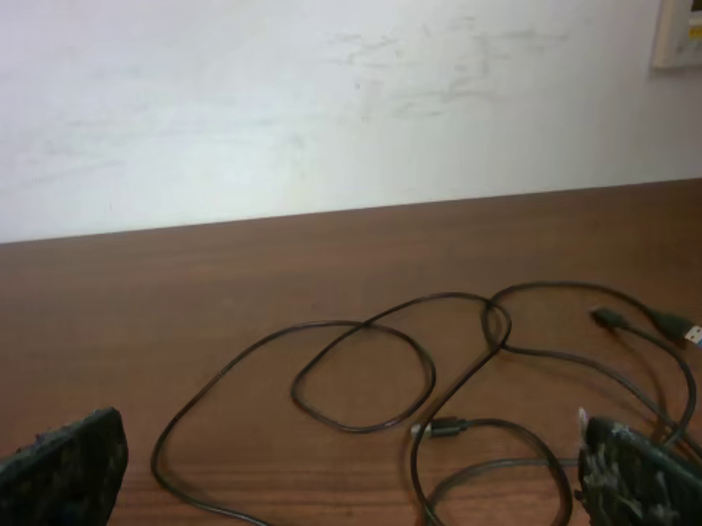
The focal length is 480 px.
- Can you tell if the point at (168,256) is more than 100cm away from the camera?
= No.
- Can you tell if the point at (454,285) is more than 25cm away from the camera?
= Yes.
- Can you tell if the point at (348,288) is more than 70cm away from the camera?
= No.
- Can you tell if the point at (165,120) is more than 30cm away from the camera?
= Yes.
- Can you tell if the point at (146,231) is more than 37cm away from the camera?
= Yes.
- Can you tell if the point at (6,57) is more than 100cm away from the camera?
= No.
